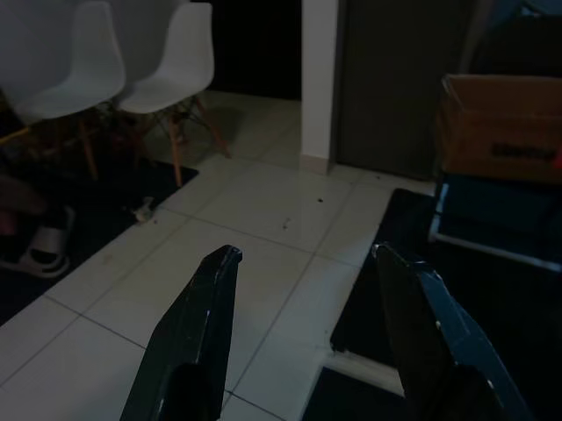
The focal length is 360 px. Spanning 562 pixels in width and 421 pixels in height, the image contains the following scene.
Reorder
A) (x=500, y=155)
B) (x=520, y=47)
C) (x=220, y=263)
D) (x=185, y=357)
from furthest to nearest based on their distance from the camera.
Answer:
(x=520, y=47) > (x=500, y=155) > (x=220, y=263) > (x=185, y=357)

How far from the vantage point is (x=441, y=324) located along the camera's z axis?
0.071 m

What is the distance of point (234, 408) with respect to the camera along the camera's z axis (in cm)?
85.1

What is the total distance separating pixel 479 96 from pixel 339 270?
65.5cm

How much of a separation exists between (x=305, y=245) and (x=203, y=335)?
3.912 feet

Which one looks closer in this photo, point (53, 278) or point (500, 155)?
point (500, 155)

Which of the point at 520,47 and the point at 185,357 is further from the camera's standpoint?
the point at 520,47

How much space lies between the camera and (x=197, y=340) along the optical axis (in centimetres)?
7.0

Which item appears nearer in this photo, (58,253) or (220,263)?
(220,263)

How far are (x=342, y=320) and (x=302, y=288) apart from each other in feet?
0.553

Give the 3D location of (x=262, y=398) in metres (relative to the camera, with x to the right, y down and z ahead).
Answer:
(-0.052, 0.457, 0.862)

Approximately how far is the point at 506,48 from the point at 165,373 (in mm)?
1274

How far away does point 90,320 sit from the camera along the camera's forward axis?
3.482ft

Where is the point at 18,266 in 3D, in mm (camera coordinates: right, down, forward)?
(-890, 188, 1186)

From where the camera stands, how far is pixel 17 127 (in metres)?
1.017

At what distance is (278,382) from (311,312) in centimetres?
21.7

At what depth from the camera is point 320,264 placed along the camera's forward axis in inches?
46.29

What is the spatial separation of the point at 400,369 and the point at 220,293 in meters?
0.048

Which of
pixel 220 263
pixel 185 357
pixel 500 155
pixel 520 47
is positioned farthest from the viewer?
pixel 520 47

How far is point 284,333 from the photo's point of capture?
986 millimetres

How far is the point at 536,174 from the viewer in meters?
0.843

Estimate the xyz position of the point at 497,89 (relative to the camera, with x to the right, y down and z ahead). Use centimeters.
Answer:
(59.8, -33.8, 100.1)

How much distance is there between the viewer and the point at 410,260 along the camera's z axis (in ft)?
0.300
